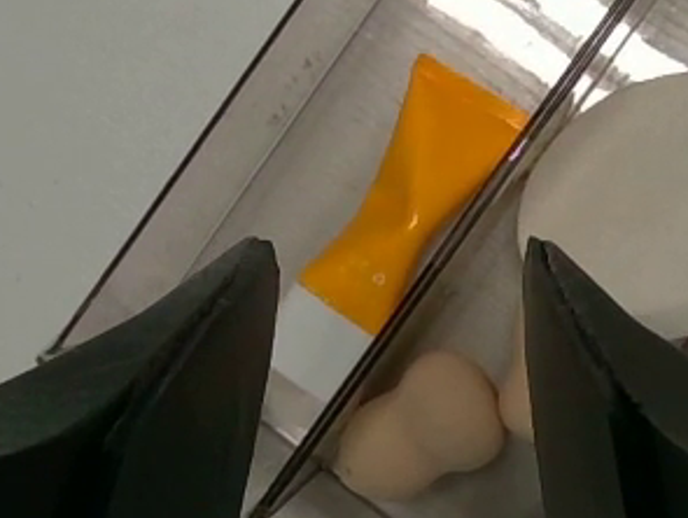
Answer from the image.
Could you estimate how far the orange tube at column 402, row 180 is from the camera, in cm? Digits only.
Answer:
29.4
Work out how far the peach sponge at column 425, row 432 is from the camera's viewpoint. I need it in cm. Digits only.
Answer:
28.4
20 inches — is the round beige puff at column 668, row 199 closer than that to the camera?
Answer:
Yes.
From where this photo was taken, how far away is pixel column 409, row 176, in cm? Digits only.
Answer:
29.3
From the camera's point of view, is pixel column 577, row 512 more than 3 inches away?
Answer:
Yes.
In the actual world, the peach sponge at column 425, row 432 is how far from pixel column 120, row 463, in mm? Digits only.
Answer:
211
